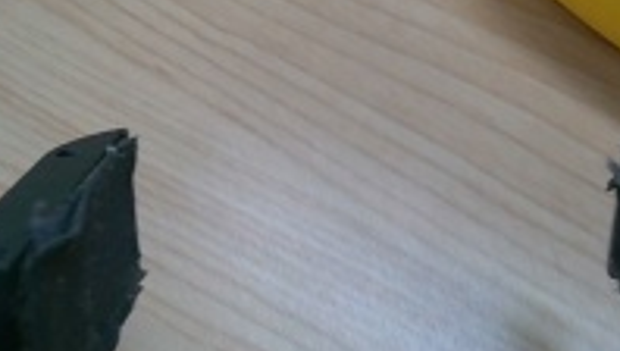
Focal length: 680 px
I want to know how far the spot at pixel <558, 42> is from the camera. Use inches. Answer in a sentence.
The spot at pixel <558, 42> lies at roughly 6.3 inches from the camera.
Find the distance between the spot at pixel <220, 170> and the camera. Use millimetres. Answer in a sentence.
The estimated depth of the spot at pixel <220, 170> from the camera is 149 millimetres.
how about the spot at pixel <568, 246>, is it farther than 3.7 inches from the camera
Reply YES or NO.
YES.
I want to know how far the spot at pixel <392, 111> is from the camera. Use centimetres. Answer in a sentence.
The spot at pixel <392, 111> appears at a camera distance of 15.4 centimetres.
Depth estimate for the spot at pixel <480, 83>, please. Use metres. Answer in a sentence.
The spot at pixel <480, 83> has a depth from the camera of 0.156 metres.
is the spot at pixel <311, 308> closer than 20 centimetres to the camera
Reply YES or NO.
YES.
